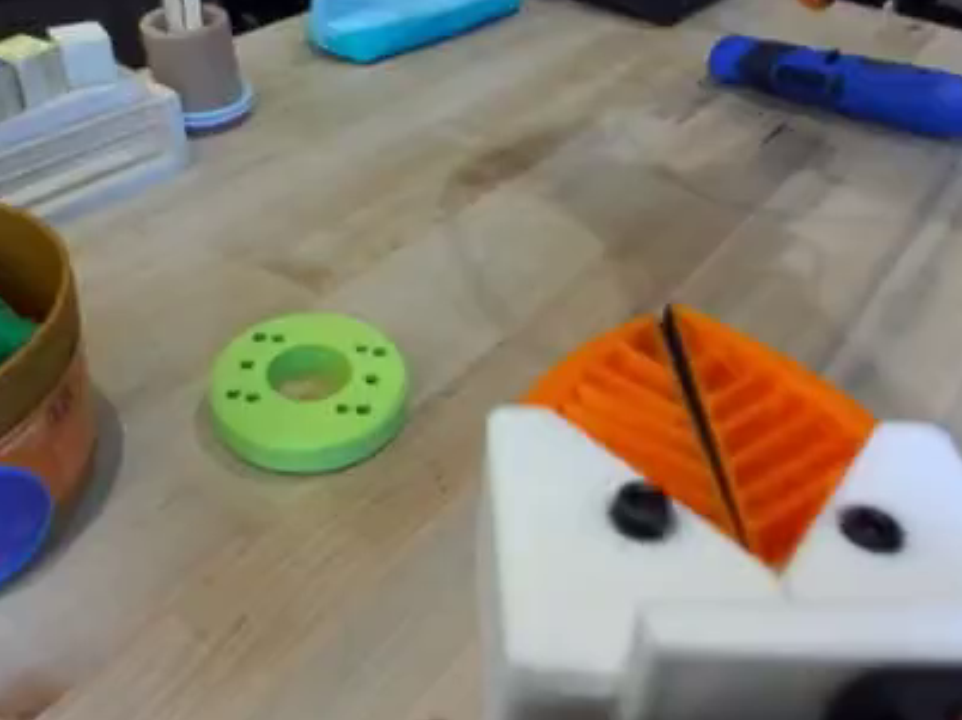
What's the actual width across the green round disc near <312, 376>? Around 8.5 centimeters
